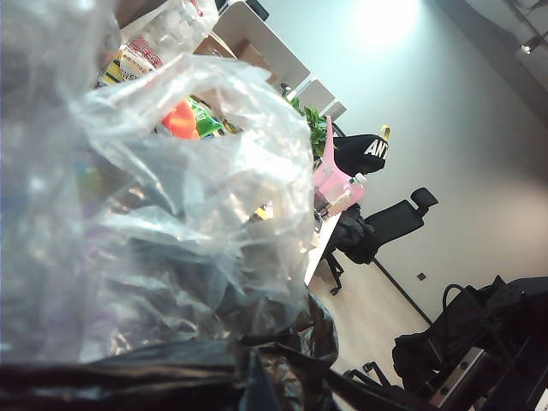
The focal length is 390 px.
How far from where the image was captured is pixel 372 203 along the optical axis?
4400 mm

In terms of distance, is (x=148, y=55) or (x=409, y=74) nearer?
(x=148, y=55)

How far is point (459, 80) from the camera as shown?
4.031 m

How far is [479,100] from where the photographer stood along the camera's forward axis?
158.35 inches

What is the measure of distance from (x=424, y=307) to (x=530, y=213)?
4.964 feet

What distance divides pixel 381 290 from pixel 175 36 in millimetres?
3838

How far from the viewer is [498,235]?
4.198 meters

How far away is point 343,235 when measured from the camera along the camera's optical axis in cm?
294.8

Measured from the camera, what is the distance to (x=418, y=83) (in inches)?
161.75

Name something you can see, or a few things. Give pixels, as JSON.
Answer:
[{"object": "black garbage bag", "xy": [155, 377]}]

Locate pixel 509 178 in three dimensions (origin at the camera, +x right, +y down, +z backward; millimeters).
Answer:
(2395, -295, -4094)

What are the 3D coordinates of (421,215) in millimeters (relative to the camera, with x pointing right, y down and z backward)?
(1128, 70, -3126)

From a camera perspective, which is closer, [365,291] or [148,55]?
[148,55]

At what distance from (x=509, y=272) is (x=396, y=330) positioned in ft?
5.193

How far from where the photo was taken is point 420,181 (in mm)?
4248

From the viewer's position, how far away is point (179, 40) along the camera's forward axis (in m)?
0.817

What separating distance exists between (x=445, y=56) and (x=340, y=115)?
1.212m

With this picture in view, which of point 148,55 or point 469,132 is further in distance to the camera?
point 469,132
